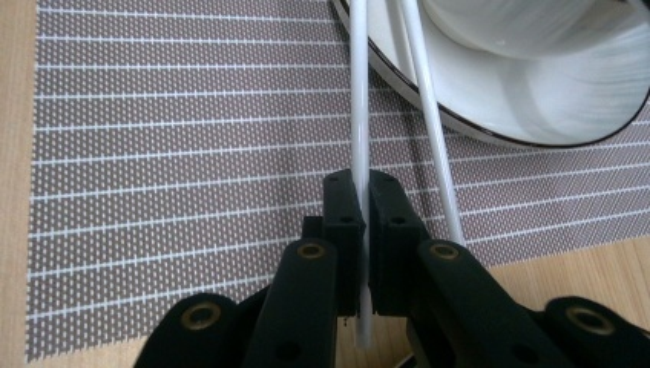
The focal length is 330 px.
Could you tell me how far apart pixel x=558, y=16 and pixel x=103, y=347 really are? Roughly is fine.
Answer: approx. 183mm
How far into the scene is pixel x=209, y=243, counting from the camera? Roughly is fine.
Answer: approx. 122mm
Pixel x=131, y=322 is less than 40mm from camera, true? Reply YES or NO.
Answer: NO
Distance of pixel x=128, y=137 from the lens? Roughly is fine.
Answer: approx. 125mm
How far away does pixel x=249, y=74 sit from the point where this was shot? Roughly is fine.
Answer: approx. 144mm
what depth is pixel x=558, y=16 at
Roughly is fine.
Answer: approx. 109mm
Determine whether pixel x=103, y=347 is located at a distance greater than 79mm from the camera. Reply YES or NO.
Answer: YES
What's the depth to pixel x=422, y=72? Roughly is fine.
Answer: approx. 109mm
